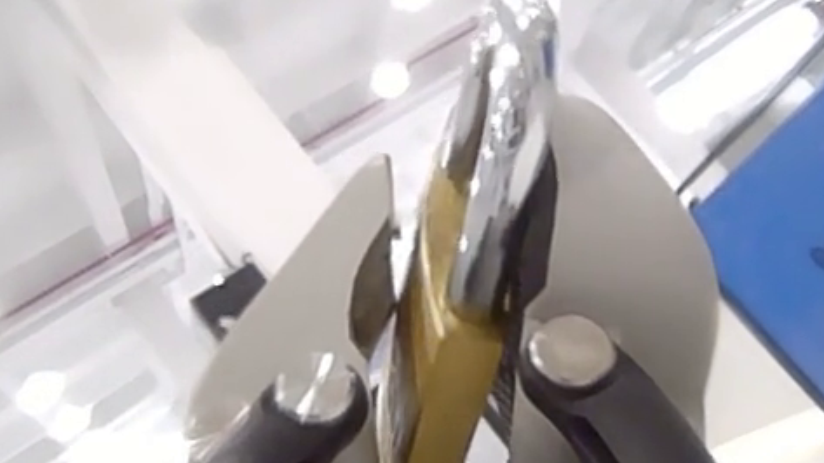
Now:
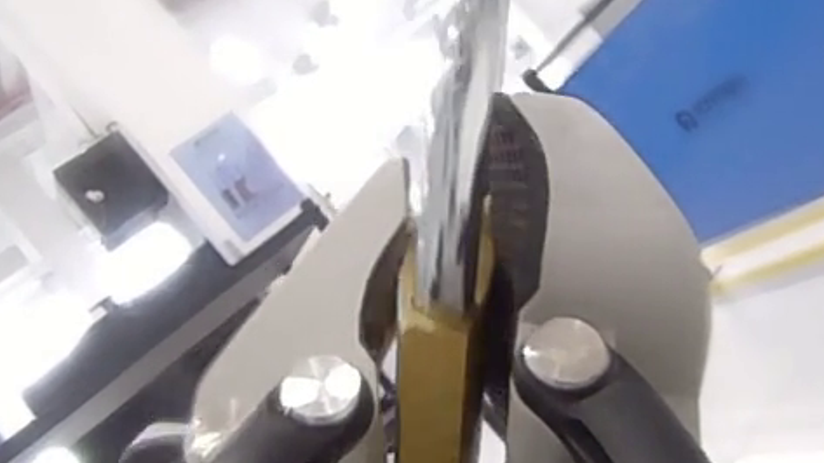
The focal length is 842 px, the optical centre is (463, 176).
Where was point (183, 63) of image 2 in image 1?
[316, 197]
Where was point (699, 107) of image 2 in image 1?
out of view
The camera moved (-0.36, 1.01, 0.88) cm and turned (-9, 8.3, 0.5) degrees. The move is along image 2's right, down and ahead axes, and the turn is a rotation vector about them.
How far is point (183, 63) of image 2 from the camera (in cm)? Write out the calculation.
Match in image 1: (316, 197)
Lens distortion: small
Corrected for the turn = (316, 197) rotated by (9, -8.3, -0.5) degrees = (184, 64)
Parallax in x = 184 - 183 = 1 px, too small to triangulate
Depth ≈ 265.0 cm
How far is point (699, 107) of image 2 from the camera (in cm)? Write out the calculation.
Match in image 1: out of view, so can't triangulate
Depth ≈ 311.0 cm
